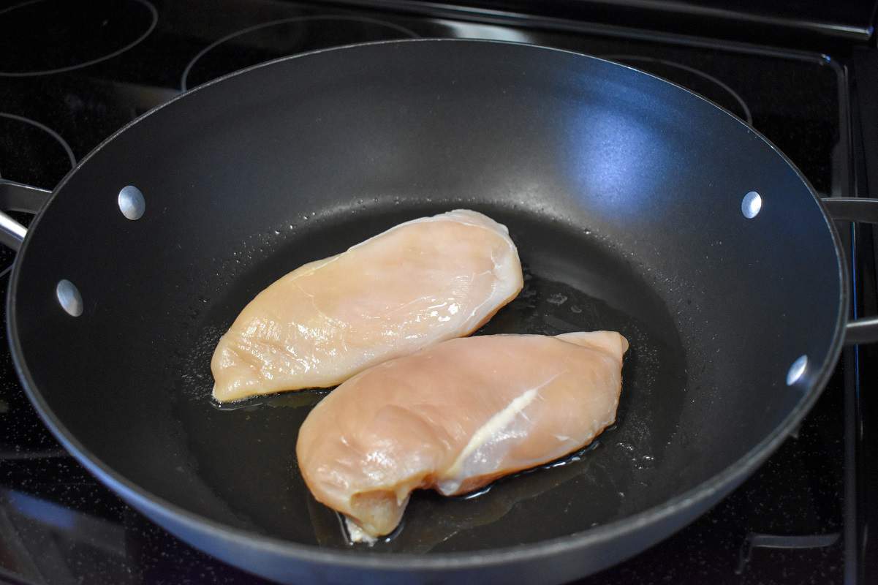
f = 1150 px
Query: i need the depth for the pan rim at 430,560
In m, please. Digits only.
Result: 0.405
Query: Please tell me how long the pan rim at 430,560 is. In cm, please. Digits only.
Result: 28.1
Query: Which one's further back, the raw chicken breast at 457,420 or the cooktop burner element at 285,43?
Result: cooktop burner element
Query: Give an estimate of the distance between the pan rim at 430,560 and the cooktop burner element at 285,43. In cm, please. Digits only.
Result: 45.2
